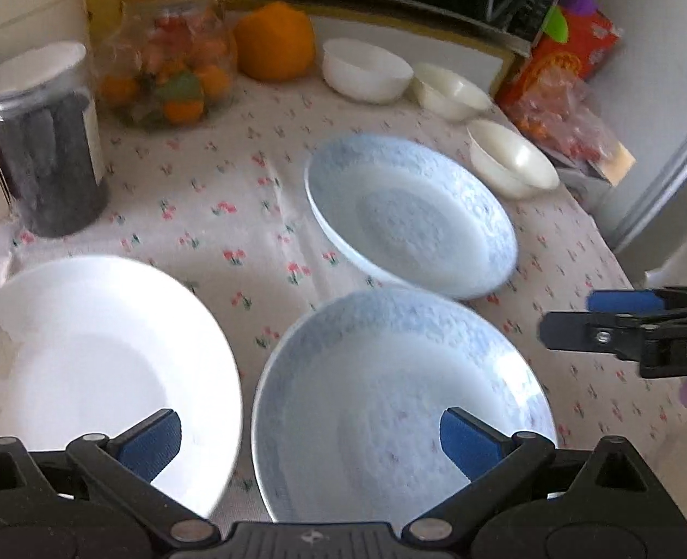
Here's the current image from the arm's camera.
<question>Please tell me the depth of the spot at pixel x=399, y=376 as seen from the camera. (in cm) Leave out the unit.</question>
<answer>23.0</answer>
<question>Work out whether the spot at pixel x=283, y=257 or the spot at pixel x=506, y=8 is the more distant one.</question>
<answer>spot at pixel x=506, y=8</answer>
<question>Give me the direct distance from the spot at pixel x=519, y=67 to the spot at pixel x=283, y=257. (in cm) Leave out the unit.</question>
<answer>74.6</answer>
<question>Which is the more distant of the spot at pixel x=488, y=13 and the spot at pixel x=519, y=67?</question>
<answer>spot at pixel x=519, y=67</answer>
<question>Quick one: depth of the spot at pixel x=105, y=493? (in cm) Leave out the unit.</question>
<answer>6.2</answer>
